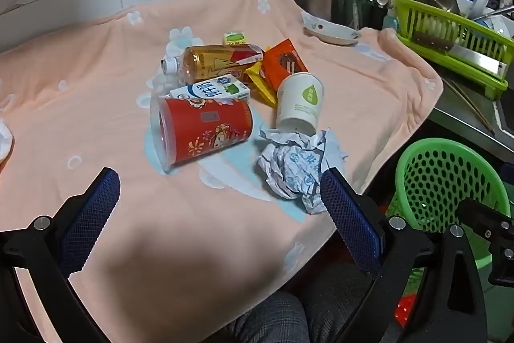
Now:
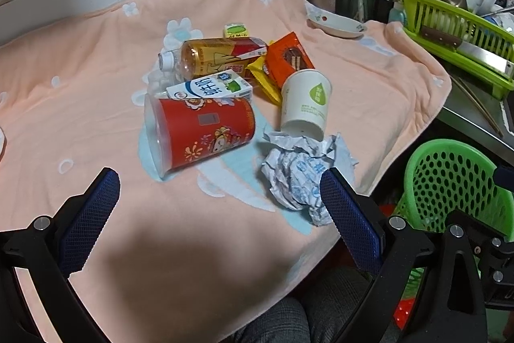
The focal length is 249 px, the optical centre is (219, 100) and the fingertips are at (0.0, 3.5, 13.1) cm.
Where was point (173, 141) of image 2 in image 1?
[177, 136]
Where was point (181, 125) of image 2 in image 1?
[184, 122]
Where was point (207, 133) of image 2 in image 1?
[208, 130]
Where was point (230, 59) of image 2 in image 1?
[229, 65]
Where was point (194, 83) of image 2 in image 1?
[196, 86]
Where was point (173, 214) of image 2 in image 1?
[177, 205]
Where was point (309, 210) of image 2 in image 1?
[302, 198]
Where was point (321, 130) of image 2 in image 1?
[313, 127]
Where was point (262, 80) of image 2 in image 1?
[259, 84]
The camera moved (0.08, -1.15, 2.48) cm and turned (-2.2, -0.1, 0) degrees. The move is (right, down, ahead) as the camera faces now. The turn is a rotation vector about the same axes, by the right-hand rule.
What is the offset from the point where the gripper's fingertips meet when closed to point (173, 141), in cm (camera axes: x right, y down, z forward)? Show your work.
Match in image 1: (177, 136)
Lens distortion: small
With the camera's turn undone = (177, 136) rotated by (2.2, 0.1, 0) degrees = (178, 126)
Disparity in y = 126 - 141 = -15 px
Pixels from centre = 126 - 100 = 26 px
Depth = (focal length * move down - pixels from centre * move ahead) / disparity = (249 * (-1.15) - 26 * 2.48) / (-15) = (-286.35 - 64.48) / (-15) = -350.83 / (-15) = 23.4 cm
Right of the camera = (x - centre x) * depth / focal length = (173 - 219) * 23.4 / 249 = -4.3 cm
Down from the camera = (y - centre y) * depth / focal length = (141 - 100) * 23.4 / 249 = 3.9 cm
From the fingertips = (right, down, depth) - fingertips = (-4.3, 3.9, 23.4) - (0.0, 3.5, 13.1) = (-4.3, 0.4, 10.3) cm
Between the fingers? no
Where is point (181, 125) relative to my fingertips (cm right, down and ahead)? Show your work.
Match in image 1: (184, 122)
Lens distortion: small
With the camera's turn undone = (184, 122) rotated by (2.2, 0.1, 0) degrees = (185, 112)
Disparity in y = 112 - 125 = -13 px
Pixels from centre = 112 - 100 = 12 px
Depth = (focal length * move down - pixels from centre * move ahead) / disparity = (249 * (-1.15) - 12 * 2.48) / (-13) = (-286.35 - 29.76) / (-13) = -316.11 / (-13) = 24.3 cm
Right of the camera = (x - centre x) * depth / focal length = (181 - 219) * 24.3 / 249 = -3.7 cm
Down from the camera = (y - centre y) * depth / focal length = (125 - 100) * 24.3 / 249 = 2.4 cm
From the fingertips = (right, down, depth) - fingertips = (-3.7, 2.4, 24.3) - (0.0, 3.5, 13.1) = (-3.7, -1.1, 11.2) cm
Between the fingers? no
